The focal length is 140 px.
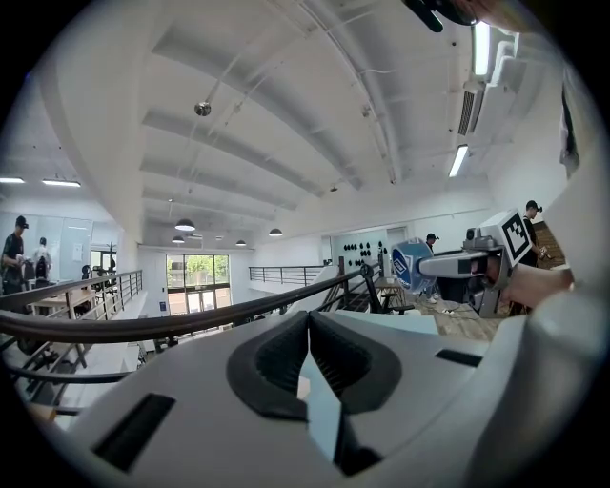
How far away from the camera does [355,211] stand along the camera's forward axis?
478.2cm

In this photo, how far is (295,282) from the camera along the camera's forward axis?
5840 mm

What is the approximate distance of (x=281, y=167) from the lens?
371.1 cm

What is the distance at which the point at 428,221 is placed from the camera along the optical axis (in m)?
3.50

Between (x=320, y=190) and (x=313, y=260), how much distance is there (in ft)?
8.81

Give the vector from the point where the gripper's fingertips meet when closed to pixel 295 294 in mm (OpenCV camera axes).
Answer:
(-79, 314, 896)

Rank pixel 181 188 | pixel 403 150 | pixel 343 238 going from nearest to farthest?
pixel 403 150, pixel 181 188, pixel 343 238

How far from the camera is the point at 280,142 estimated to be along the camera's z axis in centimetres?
278.2

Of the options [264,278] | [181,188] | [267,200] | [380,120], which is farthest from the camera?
[264,278]

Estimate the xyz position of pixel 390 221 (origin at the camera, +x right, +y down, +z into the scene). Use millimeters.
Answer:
(2652, -684, 4115)

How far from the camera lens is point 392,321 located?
0.86 meters

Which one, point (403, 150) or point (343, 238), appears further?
point (343, 238)

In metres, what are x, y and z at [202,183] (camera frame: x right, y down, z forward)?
(-2.935, -1.708, 3.412)

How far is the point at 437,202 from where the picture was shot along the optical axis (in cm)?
325.5

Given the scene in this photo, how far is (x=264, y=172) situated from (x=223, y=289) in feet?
19.79

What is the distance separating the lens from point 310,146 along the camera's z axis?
2.71m

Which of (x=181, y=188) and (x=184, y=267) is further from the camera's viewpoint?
(x=184, y=267)

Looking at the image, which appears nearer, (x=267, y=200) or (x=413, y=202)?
(x=413, y=202)

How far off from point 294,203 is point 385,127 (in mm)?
4579

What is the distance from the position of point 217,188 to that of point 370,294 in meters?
4.82

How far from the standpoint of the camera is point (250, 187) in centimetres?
451.4

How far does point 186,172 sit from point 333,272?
538.3 cm

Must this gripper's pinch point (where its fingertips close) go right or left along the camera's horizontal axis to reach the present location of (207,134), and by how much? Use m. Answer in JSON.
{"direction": "left", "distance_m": 2.025}

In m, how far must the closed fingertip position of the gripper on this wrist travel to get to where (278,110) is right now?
2.85

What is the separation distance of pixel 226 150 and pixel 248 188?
1942mm

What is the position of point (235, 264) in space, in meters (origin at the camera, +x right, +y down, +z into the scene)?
(-3.336, 1.014, 6.449)

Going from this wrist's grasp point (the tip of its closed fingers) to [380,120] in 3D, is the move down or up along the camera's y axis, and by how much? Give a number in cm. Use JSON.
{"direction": "up", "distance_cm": 208.7}
